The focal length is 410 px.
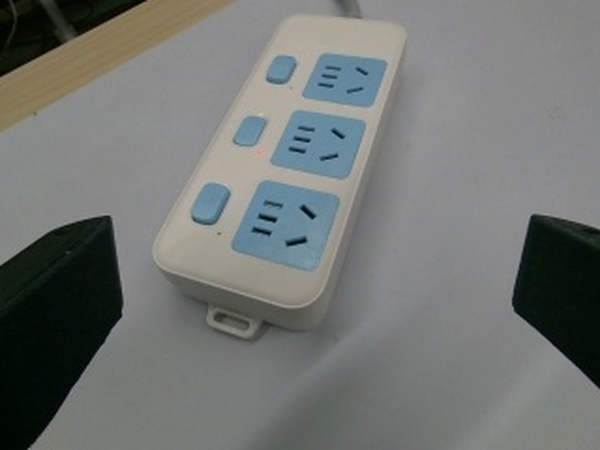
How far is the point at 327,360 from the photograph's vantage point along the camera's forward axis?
15.7cm

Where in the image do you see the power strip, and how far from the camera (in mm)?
(284,169), 172 mm

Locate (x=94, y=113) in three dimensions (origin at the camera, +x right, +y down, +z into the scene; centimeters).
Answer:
(-12.7, -6.9, 24.7)

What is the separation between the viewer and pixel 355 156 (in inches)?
6.76

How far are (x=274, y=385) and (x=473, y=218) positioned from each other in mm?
112

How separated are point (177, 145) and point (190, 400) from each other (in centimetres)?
13.6

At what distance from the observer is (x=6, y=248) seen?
19.9 cm

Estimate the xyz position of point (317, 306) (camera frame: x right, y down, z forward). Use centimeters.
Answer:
(0.6, 2.9, 14.6)

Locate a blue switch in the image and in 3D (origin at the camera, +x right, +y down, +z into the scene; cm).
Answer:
[210,203], at (-3.6, -0.9, 16.4)

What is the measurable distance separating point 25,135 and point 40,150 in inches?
0.81

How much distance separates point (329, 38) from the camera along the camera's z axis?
0.709 ft

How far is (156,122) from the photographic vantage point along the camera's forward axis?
23.7 centimetres

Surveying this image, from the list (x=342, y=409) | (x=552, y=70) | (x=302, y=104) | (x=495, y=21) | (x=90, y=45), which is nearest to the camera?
(x=342, y=409)

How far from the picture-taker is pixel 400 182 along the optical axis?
0.648 feet

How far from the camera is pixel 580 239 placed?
0.078m

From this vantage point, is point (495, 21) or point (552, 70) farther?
point (495, 21)

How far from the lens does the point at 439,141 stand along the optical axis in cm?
20.9

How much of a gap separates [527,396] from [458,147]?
0.117 m

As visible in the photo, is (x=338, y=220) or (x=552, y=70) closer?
(x=338, y=220)
